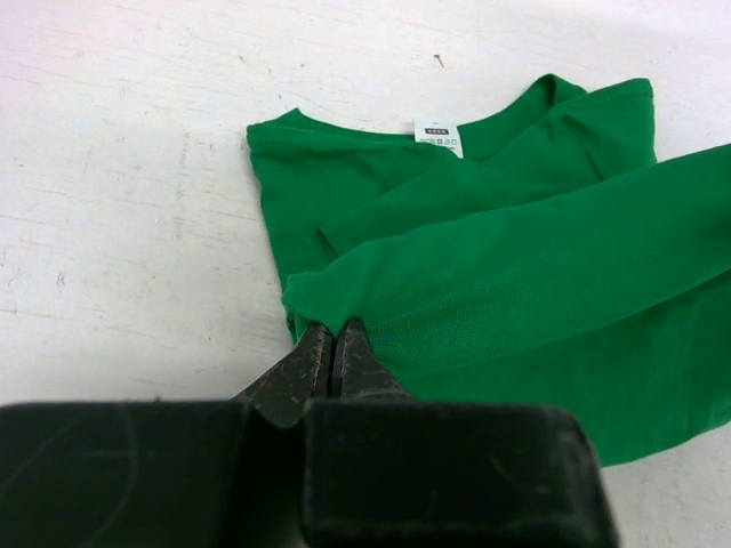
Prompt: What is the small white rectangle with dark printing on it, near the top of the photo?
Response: A clothing label

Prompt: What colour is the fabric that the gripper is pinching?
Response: The fabric is green.

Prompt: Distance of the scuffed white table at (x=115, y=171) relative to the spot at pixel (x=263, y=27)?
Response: 0.129 metres

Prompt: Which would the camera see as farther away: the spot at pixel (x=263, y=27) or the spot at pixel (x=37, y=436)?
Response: the spot at pixel (x=263, y=27)

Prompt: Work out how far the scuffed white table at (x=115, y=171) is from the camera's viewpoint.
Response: 0.249 metres

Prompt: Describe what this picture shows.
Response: A black gripper is pinching a fold of a green garment with a white label, which lies partly folded on a scuffed white surface.

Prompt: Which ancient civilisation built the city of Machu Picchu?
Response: The Inca

